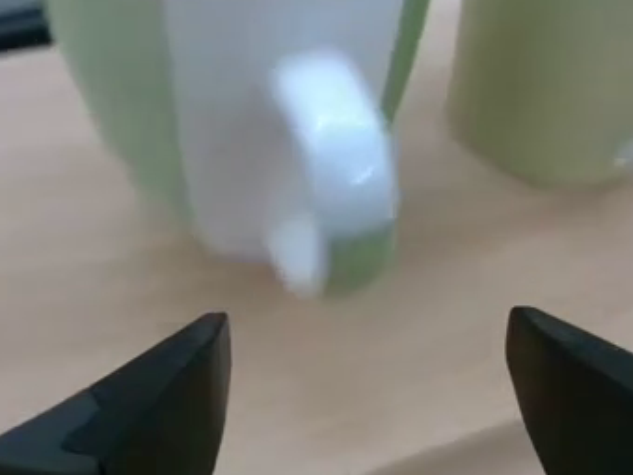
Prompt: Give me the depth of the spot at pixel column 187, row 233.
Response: 204 millimetres

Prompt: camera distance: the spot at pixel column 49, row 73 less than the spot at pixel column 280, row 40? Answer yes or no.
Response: no

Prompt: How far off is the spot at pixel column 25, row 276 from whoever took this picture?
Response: 190 millimetres

